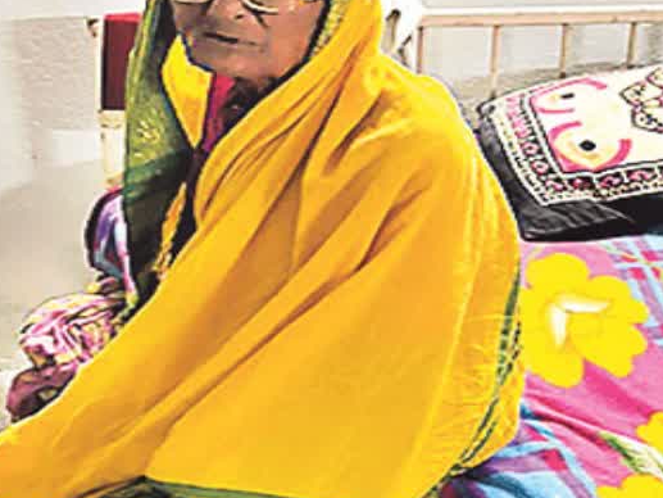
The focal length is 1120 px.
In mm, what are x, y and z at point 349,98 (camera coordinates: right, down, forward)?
(18, -145, 1099)

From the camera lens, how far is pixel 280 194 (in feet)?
3.66

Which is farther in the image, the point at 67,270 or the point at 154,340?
the point at 67,270

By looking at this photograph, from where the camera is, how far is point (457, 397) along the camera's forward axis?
1136 millimetres

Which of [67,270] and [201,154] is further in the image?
[67,270]

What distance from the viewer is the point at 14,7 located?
6.89 feet

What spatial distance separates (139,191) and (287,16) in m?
0.30

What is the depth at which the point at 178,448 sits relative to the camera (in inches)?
43.7

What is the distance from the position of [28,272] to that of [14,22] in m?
0.51

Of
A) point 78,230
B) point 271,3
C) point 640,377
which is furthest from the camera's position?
point 78,230

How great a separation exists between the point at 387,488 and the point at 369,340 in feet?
0.49

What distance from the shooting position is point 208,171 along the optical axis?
1.14 metres

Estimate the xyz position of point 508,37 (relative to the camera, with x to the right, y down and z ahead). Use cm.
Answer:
(35, -41, 220)

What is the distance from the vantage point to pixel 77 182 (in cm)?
227

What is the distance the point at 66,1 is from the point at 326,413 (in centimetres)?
127

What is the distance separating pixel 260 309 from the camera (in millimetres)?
1118

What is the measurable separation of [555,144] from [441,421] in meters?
0.95

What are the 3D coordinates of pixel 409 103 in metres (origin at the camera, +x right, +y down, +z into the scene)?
(0.08, -0.14, 1.12)

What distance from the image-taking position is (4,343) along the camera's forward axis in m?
2.41

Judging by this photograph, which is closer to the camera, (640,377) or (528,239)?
(640,377)

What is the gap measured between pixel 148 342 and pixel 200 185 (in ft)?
0.54

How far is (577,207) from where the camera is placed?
6.29ft

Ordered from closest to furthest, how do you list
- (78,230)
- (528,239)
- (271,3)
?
(271,3) → (528,239) → (78,230)
